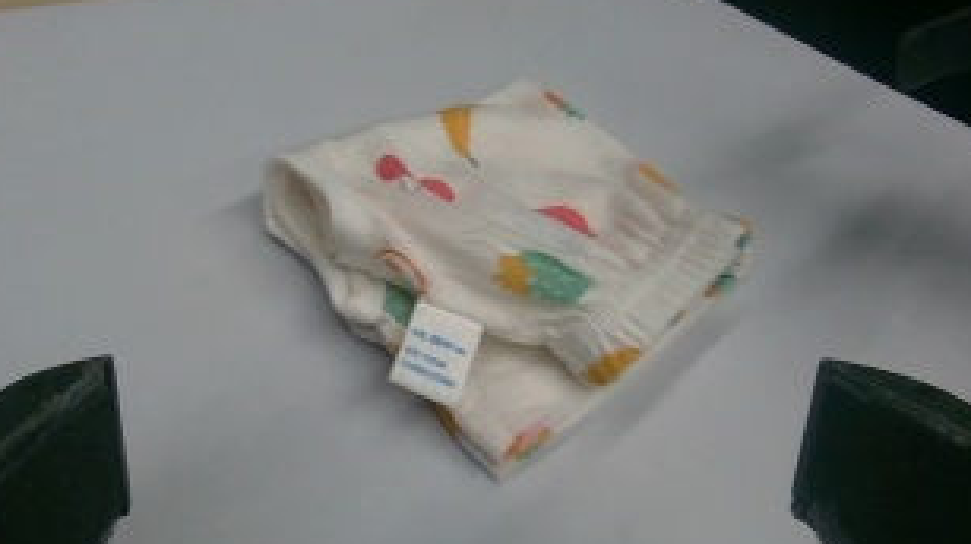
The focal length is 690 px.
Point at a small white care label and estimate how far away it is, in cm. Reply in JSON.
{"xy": [441, 336], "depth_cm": 19.8}
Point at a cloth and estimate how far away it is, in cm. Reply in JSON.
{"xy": [390, 213], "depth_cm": 21.2}
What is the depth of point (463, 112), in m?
0.283
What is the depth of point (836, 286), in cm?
29.1
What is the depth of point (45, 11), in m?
0.316
